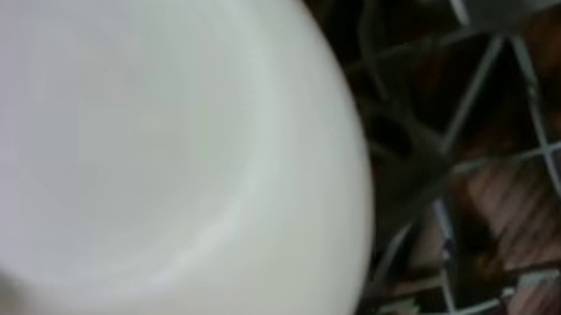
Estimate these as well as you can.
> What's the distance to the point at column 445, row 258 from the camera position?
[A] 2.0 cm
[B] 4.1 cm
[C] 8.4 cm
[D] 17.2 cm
[D]
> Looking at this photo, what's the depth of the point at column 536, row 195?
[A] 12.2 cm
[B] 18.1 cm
[B]
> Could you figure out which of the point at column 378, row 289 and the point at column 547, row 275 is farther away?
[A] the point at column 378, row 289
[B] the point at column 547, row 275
[A]
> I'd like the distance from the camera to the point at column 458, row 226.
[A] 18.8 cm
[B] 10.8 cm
[A]
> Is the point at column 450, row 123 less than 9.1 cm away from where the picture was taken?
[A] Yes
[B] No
[B]
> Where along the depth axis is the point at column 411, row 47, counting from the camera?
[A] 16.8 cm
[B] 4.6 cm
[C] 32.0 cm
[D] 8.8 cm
[A]
